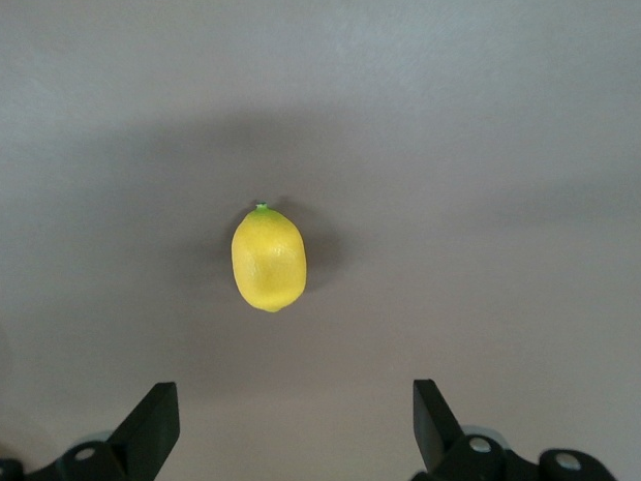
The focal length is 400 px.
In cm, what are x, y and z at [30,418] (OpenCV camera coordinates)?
(-33.1, 20.3, 45.4)

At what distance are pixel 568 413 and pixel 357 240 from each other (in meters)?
0.309

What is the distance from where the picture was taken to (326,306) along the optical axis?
391mm

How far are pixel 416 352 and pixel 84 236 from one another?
0.341 metres

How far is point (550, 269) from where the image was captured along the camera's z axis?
0.370m

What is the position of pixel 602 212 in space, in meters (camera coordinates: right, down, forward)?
(0.249, -0.025, 0.348)

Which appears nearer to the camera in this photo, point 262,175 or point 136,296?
point 262,175

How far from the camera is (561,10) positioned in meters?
0.294

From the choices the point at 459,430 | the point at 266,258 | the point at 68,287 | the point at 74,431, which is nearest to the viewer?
the point at 459,430

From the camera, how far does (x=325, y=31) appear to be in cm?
30.4

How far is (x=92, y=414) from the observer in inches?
17.68

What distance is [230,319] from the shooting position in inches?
15.76

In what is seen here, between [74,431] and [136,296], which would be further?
[74,431]

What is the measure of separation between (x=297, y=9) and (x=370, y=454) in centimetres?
45.8

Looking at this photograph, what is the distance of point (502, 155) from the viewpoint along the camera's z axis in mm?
333

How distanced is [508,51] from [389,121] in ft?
0.339

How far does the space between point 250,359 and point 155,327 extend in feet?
0.334

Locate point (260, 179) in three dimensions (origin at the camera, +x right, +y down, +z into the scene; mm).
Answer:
(-53, -53, 349)

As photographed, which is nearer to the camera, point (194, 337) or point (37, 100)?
point (37, 100)

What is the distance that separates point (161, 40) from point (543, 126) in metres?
0.313

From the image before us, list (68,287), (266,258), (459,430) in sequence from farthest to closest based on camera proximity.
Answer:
(68,287) > (266,258) > (459,430)

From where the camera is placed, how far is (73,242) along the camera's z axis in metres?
0.375

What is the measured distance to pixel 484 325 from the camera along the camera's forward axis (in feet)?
1.290
